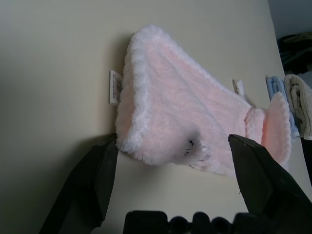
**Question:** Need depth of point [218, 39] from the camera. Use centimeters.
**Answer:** 29.7 centimeters

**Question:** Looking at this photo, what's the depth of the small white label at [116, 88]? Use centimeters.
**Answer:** 13.0 centimeters

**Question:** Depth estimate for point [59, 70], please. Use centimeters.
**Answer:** 10.4 centimeters

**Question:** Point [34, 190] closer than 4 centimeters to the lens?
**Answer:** no

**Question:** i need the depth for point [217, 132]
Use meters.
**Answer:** 0.180 meters

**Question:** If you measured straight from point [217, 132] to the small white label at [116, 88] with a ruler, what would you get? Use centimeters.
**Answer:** 10.4 centimeters

